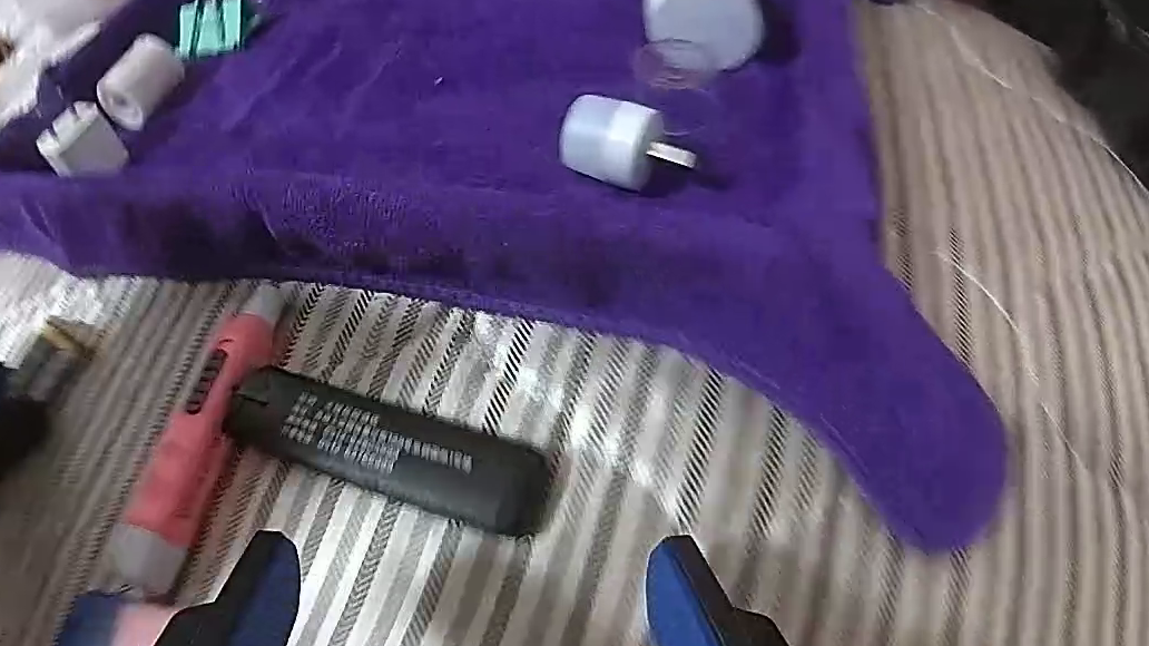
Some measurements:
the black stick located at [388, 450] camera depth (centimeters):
15.0
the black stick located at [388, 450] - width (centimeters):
2.0
